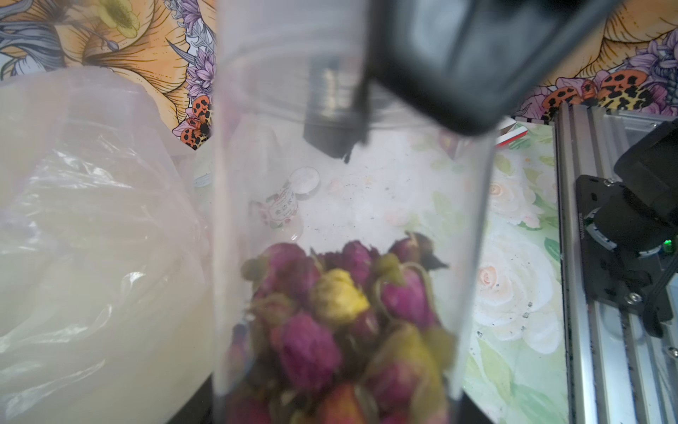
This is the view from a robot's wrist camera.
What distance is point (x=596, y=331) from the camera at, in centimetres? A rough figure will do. ~27 centimetres
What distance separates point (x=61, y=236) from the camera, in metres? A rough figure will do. ~0.10 metres
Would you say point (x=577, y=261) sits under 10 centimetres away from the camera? no
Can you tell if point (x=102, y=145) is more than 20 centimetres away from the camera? no
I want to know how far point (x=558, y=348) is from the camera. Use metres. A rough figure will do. ~0.26 metres
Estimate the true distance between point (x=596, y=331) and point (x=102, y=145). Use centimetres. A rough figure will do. ~47 centimetres
